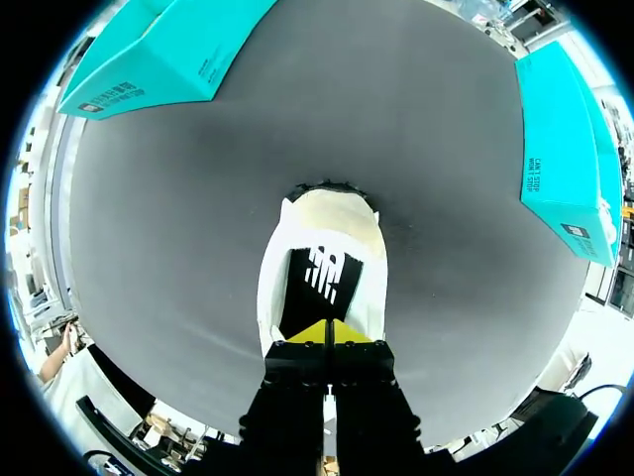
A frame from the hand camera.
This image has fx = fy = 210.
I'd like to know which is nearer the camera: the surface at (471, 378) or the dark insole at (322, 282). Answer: dark insole at (322, 282)
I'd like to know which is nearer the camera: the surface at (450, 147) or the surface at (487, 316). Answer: surface at (450, 147)
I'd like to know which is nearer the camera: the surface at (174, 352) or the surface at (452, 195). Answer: surface at (452, 195)
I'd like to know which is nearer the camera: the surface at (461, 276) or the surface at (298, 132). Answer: surface at (298, 132)
